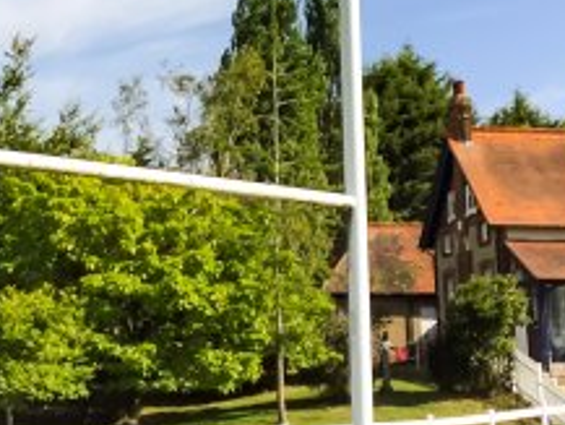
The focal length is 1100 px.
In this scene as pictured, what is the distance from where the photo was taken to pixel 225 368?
3548 cm

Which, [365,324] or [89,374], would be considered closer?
[365,324]

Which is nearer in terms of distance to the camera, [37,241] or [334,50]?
[37,241]

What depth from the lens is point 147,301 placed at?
36.5m

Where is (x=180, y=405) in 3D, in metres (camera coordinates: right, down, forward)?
(-4.07, 7.71, 43.42)

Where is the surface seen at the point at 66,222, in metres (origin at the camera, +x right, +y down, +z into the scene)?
(-7.39, 0.36, 37.18)

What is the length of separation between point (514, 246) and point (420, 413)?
357 inches

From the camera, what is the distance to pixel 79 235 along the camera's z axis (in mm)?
37684

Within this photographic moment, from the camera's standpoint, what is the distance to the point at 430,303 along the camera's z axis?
52.6 metres

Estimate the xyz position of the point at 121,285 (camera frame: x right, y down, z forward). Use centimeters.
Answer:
(-533, 241, 3591)

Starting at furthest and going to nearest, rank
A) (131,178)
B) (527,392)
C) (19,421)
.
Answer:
(19,421) > (527,392) > (131,178)

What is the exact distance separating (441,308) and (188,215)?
1506 cm

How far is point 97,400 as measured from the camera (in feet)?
135

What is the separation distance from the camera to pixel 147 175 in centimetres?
582

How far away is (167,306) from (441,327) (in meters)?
10.2

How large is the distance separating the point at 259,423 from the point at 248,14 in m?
34.6

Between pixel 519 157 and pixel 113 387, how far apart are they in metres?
19.1

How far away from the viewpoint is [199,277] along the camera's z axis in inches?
1423

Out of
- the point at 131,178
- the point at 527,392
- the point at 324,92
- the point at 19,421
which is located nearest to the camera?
the point at 131,178

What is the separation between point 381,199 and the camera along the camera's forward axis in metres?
59.7

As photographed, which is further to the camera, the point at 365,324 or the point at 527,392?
the point at 527,392

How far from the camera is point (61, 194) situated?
126ft

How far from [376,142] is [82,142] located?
20.7m
